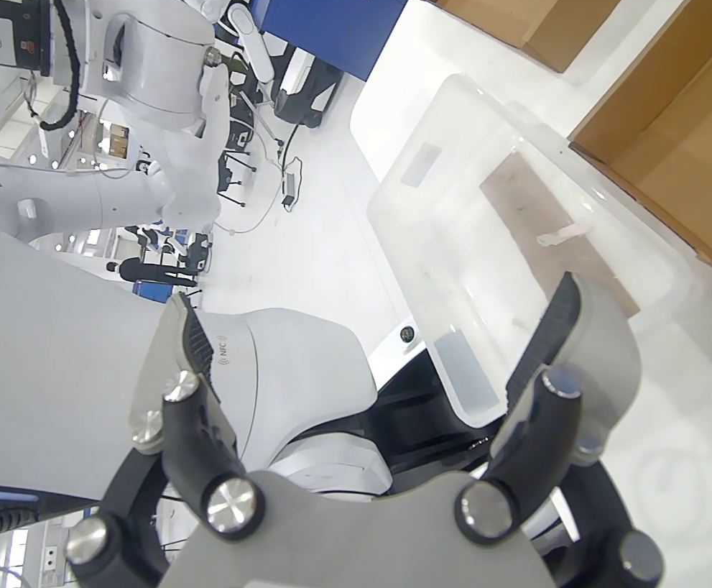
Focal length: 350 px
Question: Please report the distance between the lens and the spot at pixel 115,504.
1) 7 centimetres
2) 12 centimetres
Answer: 1

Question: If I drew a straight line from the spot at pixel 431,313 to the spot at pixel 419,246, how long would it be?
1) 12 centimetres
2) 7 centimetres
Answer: 1

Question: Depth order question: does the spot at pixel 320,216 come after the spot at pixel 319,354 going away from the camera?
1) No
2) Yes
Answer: 2

